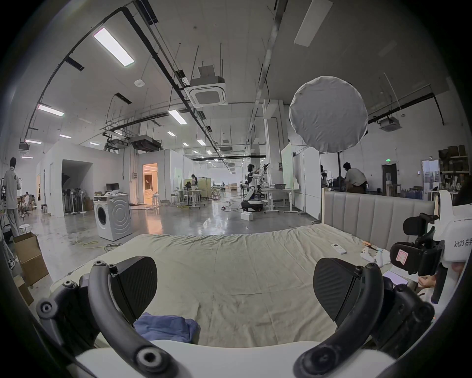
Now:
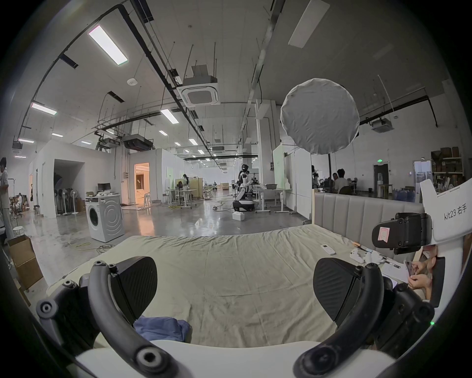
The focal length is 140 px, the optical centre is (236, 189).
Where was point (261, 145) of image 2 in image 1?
[269, 145]
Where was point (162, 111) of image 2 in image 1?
[170, 111]
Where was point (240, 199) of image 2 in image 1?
[248, 199]
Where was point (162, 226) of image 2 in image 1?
[170, 225]
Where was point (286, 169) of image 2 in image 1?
[295, 169]
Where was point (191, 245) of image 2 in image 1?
[200, 244]
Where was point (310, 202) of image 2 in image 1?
[319, 201]
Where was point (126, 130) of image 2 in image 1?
[135, 131]
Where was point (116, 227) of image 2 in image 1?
[124, 226]
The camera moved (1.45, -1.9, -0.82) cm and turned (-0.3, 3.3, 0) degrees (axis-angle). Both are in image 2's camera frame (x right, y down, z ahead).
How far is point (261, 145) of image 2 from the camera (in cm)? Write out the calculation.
Match in image 1: (269, 145)
Lens distortion: small
With the camera's turn undone = (269, 145) rotated by (0.3, -3.3, 0) degrees = (261, 145)
Shift in x = 261 - 261 = 0 px, too small to triangulate
Depth by eye ≈ 608.6 cm
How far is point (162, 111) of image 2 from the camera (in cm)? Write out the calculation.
Match in image 1: (170, 111)
Lens distortion: too large to triangulate
Depth by eye ≈ 368.6 cm
